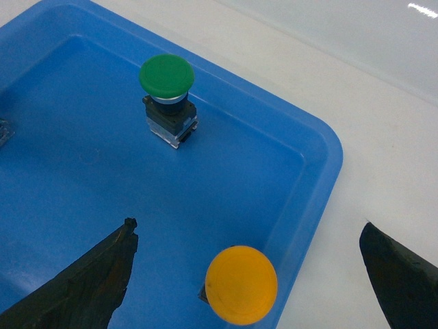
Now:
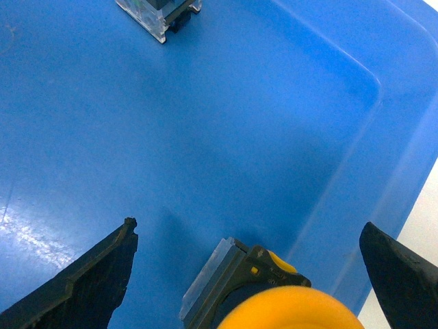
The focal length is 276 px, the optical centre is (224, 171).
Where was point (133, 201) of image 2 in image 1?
[167, 237]
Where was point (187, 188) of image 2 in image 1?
[197, 227]
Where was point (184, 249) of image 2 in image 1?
[198, 263]
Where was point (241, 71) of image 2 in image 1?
[222, 159]
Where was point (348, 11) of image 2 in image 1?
[276, 122]
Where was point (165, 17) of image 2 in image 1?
[179, 137]
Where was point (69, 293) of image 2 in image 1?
on the gripper
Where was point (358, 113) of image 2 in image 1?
[294, 175]
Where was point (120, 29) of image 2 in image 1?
[153, 143]
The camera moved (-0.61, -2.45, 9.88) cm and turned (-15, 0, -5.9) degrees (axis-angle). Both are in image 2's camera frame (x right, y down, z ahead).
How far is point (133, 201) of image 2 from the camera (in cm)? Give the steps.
Same point in image 1: (167, 237)
Lens distortion: small
With the camera's turn undone = (167, 237) rotated by (15, 0, 5.9) degrees = (166, 158)
Disparity in y = 158 - 201 = -43 px
Pixels from centre = 158 - 171 = -13 px
Depth = (focal length * move down - pixels from centre * move ahead) / disparity = (276 * (-2.45) - (-13) * 9.88) / (-43) = (-676.2 - (-128.44)) / (-43) = -547.76 / (-43) = 12.7 cm
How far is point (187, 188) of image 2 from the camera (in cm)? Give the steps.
Same point in image 1: (197, 227)
Lens distortion: small
With the camera's turn undone = (197, 227) rotated by (15, 0, 5.9) degrees = (196, 151)
Disparity in y = 151 - 188 = -37 px
Pixels from centre = 151 - 171 = -20 px
Depth = (focal length * move down - pixels from centre * move ahead) / disparity = (276 * (-2.45) - (-20) * 9.88) / (-37) = (-676.2 - (-197.6)) / (-37) = -478.6 / (-37) = 12.9 cm
